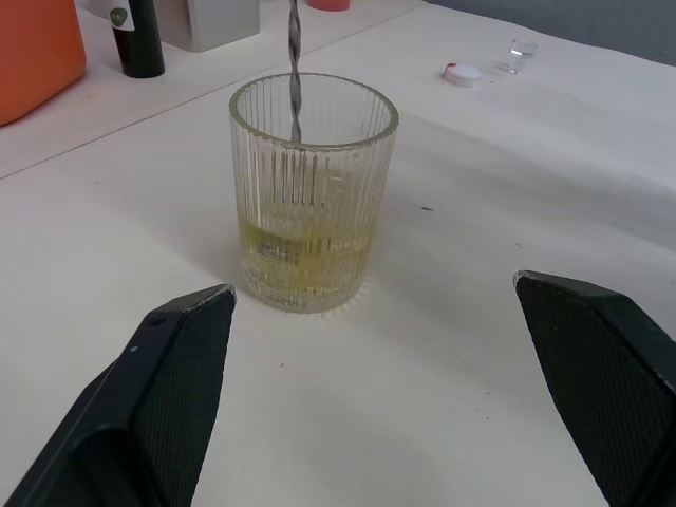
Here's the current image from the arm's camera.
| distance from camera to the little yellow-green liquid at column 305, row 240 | 17.9 centimeters. |
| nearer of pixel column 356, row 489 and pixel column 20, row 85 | Pixel column 356, row 489. |
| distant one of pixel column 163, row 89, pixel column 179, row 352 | Pixel column 163, row 89. |
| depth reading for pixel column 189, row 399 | 7.3 centimeters. |
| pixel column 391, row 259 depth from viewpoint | 24.2 centimeters. |
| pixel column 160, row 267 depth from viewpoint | 22.2 centimeters. |
